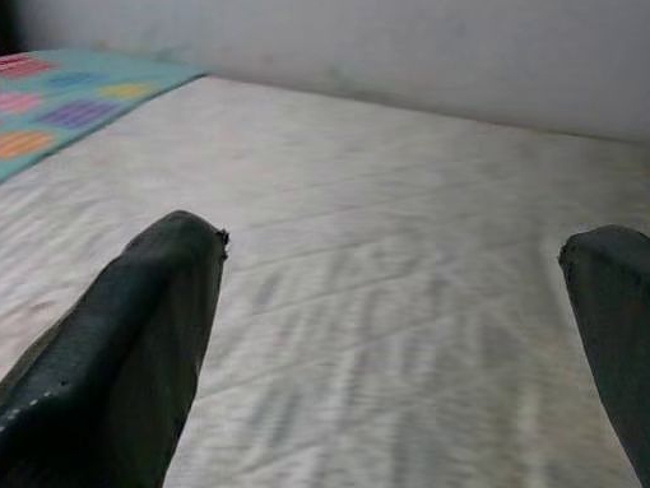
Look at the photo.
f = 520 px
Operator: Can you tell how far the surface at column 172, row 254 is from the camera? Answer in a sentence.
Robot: The estimated depth of the surface at column 172, row 254 from the camera is 0.079 metres.
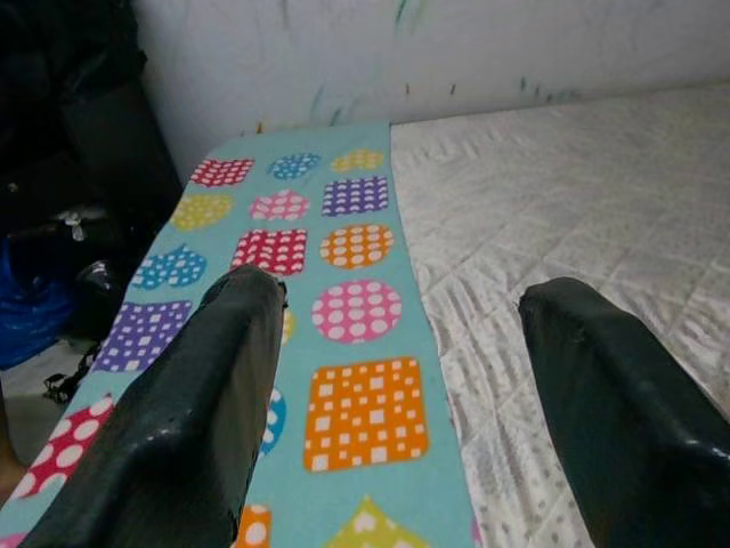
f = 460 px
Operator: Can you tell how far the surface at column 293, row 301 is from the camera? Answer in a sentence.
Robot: The estimated depth of the surface at column 293, row 301 from the camera is 0.687 metres.
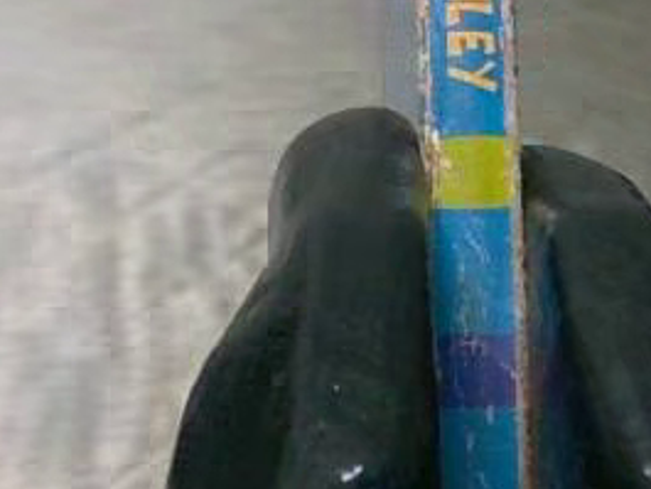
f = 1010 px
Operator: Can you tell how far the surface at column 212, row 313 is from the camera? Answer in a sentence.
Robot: The estimated depth of the surface at column 212, row 313 from the camera is 0.687 metres.
